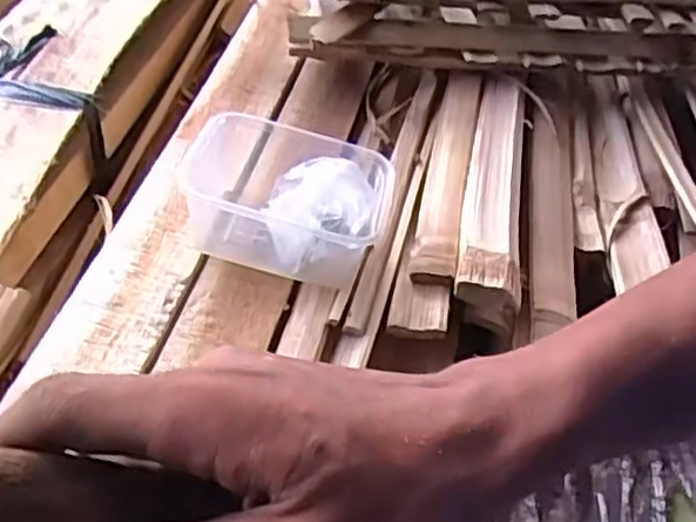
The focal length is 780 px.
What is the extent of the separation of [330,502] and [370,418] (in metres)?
0.02

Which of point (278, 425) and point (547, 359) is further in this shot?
point (547, 359)

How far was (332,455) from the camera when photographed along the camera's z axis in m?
0.19

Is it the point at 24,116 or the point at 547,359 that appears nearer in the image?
the point at 547,359

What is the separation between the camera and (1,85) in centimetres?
49.8

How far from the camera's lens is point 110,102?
0.53 meters

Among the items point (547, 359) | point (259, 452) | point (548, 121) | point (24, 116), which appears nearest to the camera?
point (259, 452)

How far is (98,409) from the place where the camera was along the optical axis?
194mm

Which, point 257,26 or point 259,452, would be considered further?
point 257,26

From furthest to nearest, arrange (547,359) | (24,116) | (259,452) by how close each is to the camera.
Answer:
(24,116), (547,359), (259,452)

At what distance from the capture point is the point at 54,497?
0.19 metres

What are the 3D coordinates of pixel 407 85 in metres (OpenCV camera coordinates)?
(0.045, -0.132, 0.574)

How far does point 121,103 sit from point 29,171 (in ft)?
0.36

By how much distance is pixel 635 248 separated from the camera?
1.590 ft

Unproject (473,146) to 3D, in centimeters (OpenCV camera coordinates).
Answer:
(8.5, -7.7, 51.3)

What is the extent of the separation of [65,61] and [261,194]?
16.7cm

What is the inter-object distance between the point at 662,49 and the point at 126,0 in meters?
0.41

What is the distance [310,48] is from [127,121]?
0.453ft

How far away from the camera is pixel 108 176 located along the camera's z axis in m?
0.55

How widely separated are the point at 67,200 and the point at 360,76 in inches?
8.38

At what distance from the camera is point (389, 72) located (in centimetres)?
56.0

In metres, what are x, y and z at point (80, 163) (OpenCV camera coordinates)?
(-0.170, -0.063, 0.510)

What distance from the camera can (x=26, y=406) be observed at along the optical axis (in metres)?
0.20
